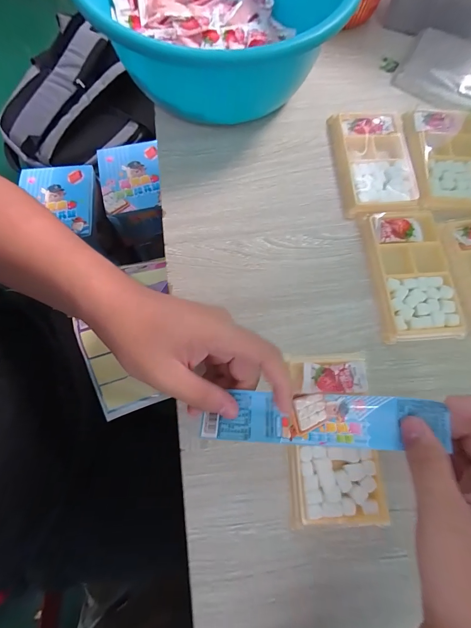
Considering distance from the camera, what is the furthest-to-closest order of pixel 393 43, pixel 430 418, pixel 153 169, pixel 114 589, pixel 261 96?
pixel 114 589
pixel 153 169
pixel 393 43
pixel 261 96
pixel 430 418

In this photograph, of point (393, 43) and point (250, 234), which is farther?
point (393, 43)

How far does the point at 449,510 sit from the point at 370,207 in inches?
10.88

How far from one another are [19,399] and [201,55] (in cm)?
39.2

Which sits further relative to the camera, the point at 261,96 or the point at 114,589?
the point at 114,589

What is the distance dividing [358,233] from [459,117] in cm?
20.5

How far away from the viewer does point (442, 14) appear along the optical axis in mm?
380

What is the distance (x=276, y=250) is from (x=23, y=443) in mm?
356

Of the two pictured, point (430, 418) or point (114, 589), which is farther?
point (114, 589)

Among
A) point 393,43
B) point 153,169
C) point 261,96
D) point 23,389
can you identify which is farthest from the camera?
point 153,169

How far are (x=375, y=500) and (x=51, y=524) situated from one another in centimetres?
36.4

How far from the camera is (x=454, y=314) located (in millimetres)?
288

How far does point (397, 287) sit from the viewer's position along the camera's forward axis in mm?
296

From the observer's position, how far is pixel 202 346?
0.197 m

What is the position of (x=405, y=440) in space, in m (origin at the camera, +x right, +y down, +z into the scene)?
(0.111, 0.083, 0.192)

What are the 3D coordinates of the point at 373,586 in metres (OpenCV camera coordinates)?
(0.106, 0.208, 0.224)

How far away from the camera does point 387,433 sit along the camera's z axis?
0.203 m

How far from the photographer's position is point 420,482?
16.9cm

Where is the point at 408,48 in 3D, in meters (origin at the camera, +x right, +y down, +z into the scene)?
(0.229, -0.349, 0.397)

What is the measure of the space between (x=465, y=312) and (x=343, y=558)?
0.808 ft

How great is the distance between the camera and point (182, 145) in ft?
1.163

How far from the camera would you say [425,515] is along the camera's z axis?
0.534 ft

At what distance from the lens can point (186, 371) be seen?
201 mm
